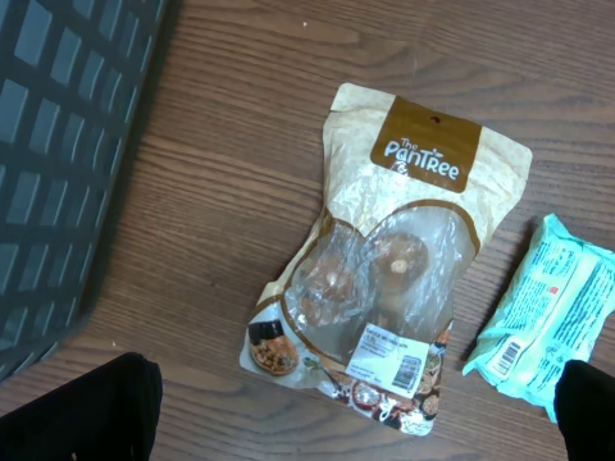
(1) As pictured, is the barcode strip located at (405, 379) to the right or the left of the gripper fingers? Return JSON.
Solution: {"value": "right"}
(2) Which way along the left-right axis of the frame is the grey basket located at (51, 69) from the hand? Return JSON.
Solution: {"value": "left"}
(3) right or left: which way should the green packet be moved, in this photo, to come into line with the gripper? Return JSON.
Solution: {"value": "left"}
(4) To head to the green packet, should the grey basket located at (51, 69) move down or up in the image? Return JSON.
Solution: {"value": "down"}
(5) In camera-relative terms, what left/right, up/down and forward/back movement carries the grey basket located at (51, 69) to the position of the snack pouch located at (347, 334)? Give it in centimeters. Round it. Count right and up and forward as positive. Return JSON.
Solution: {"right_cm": 14, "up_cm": -15, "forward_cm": 9}
